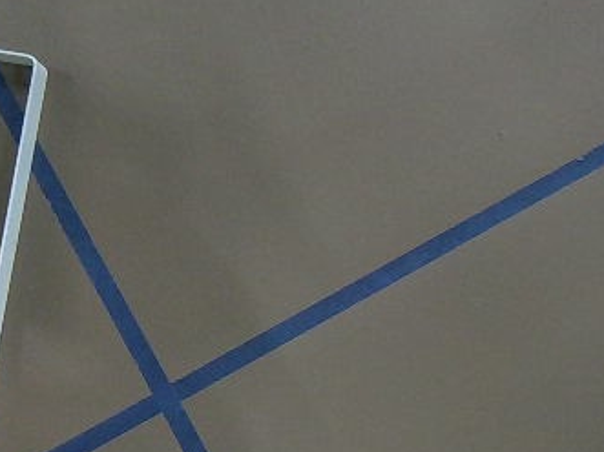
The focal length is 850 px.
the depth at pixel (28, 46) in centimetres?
44.4 cm
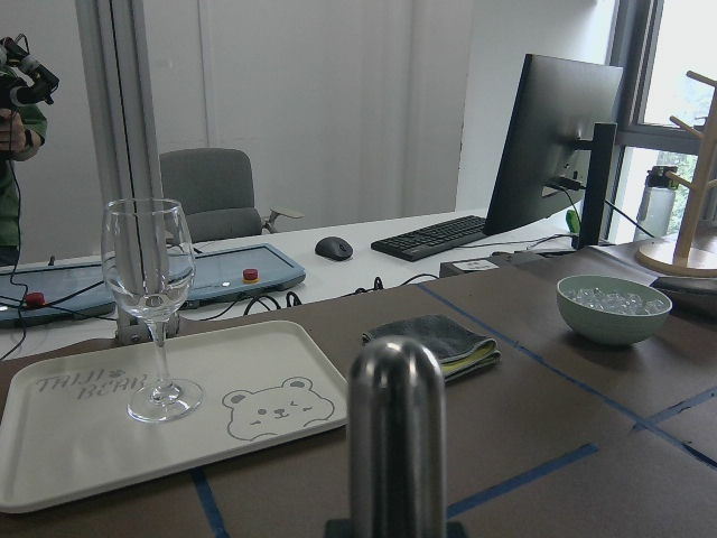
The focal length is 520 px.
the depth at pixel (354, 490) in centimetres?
10.8 cm
